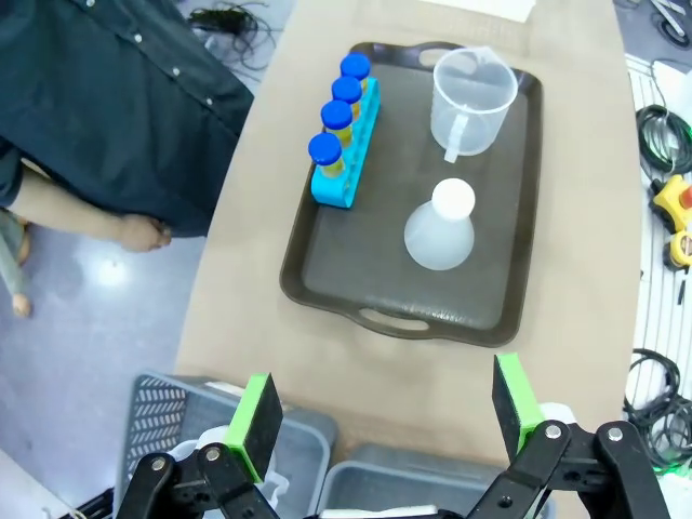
**Question:** Depth order question: does pixel column 247, row 316 come after pixel column 252, row 413 going away from the camera? (Y/N)
**Answer:** Y.

**Question:** What depth would a depth sensor at the camera report for pixel column 242, row 421? No need to be exact.
**Answer:** 117 millimeters.

**Question:** is the camera less than 300 millimeters away from pixel column 661, row 341
(Y/N)
**Answer:** N.

